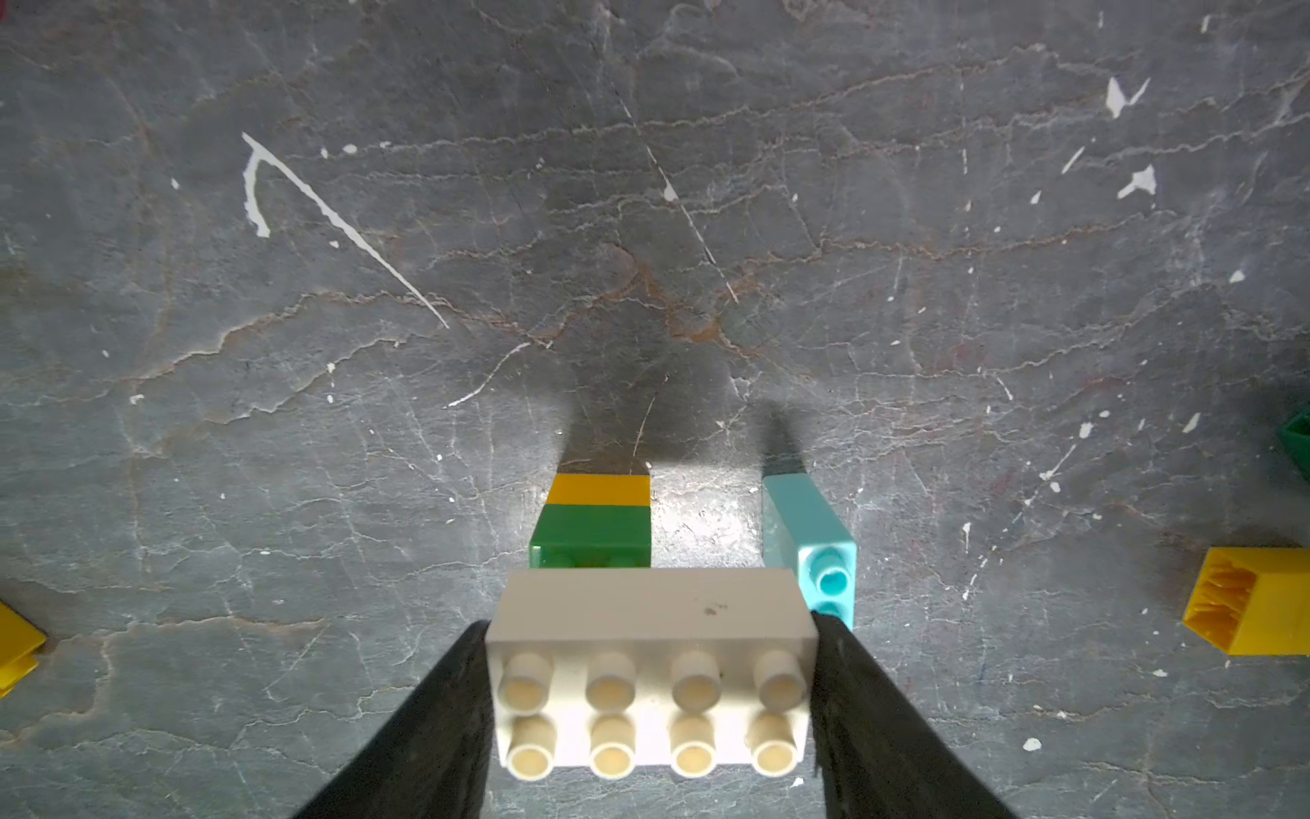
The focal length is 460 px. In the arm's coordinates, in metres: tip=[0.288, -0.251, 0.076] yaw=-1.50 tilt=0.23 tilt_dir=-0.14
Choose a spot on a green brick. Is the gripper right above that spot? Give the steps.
Green brick: pixel (593, 541)
Going straight down, the gripper lands at: (654, 651)
Error right in the picture ≈ -0.014 m
Error up in the picture ≈ 0.008 m
Picture right, in the arm's axes = (cos(yaw), sin(yaw)) = (cos(-1.50), sin(-1.50)) = (0.071, -0.997)
Picture up, in the arm's axes = (-sin(yaw), cos(yaw)) = (0.997, 0.071)
Move = error right · picture right + error up · picture up = -0.014 · (0.071, -0.997) + 0.008 · (0.997, 0.071) = (0.007, 0.015) m
New position = tip + move = (0.288, -0.251) + (0.007, 0.015) = (0.295, -0.236) m
Length of the move = √(0.007² + 0.015²) = 0.017 m
Lined up (within 0.02 m)? 0.017 < 0.02, so yes
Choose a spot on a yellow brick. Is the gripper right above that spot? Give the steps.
Yellow brick: pixel (600, 489)
Going straight down, the gripper lands at: (654, 651)
Error right in the picture ≈ -0.014 m
Error up in the picture ≈ 0.010 m
Picture right, in the arm's axes = (cos(yaw), sin(yaw)) = (cos(-1.50), sin(-1.50)) = (0.071, -0.997)
Picture up, in the arm's axes = (-sin(yaw), cos(yaw)) = (0.997, 0.071)
Move = error right · picture right + error up · picture up = -0.014 · (0.071, -0.997) + 0.010 · (0.997, 0.071) = (0.009, 0.015) m
New position = tip + move = (0.288, -0.251) + (0.009, 0.015) = (0.297, -0.236) m
Length of the move = √(0.009² + 0.015²) = 0.017 m
Lined up (within 0.02 m)? 0.017 < 0.02, so yes
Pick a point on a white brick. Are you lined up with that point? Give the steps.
White brick: pixel (651, 661)
Going straight down, the gripper lands at: (654, 651)
Error right in the picture ≈ -0.001 m
Error up in the picture ≈ 0.007 m, after correcting for the viewing angle (in raw pixels, the point is below the landing spot)
Picture right, in the arm's axes = (cos(yaw), sin(yaw)) = (cos(-1.50), sin(-1.50)) = (0.071, -0.997)
Picture up, in the arm's axes = (-sin(yaw), cos(yaw)) = (0.997, 0.071)
Move = error right · picture right + error up · picture up = -0.001 · (0.071, -0.997) + 0.007 · (0.997, 0.071) = (0.007, 0.001) m
New position = tip + move = (0.288, -0.251) + (0.007, 0.001) = (0.295, -0.250) m
Length of the move = √(0.007² + 0.001²) = 0.007 m
Lined up (within 0.02 m)? 0.007 < 0.02, so yes
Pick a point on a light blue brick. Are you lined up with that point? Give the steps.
Light blue brick: pixel (814, 547)
Going straight down, the gripper lands at: (654, 651)
Error right in the picture ≈ 0.043 m
Error up in the picture ≈ 0.007 m
Picture right, in the arm's axes = (cos(yaw), sin(yaw)) = (cos(-1.50), sin(-1.50)) = (0.071, -0.997)
Picture up, in the arm's axes = (-sin(yaw), cos(yaw)) = (0.997, 0.071)
Move = error right · picture right + error up · picture up = 0.043 · (0.071, -0.997) + 0.007 · (0.997, 0.071) = (0.010, -0.042) m
New position = tip + move = (0.288, -0.251) + (0.010, -0.042) = (0.298, -0.293) m
Length of the move = √(0.010² + (-0.042)²) = 0.043 m
Lined up (within 0.02 m)? 0.043 ≥ 0.02, so no
